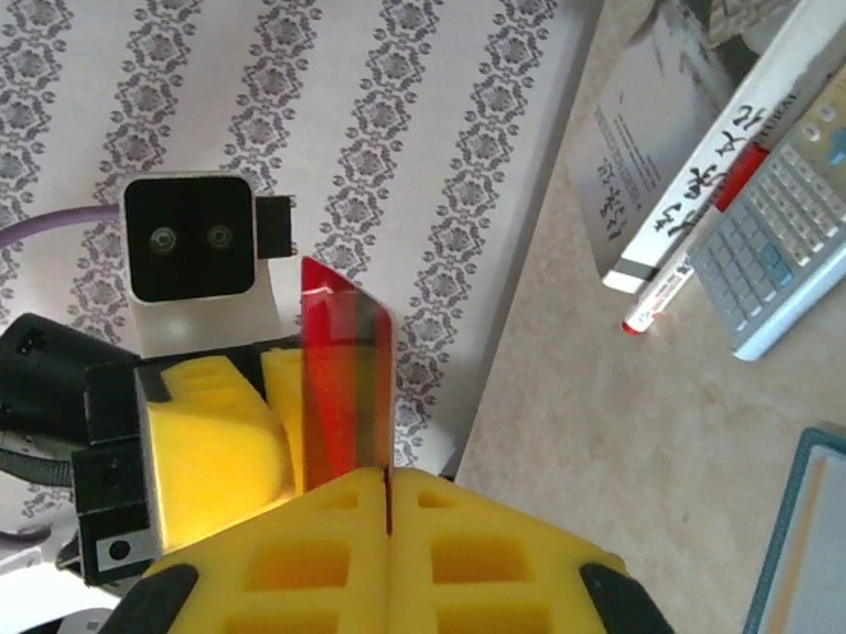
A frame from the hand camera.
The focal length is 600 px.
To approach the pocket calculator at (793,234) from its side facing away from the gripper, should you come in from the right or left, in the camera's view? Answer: Right
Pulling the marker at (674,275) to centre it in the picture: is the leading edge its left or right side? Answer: Left
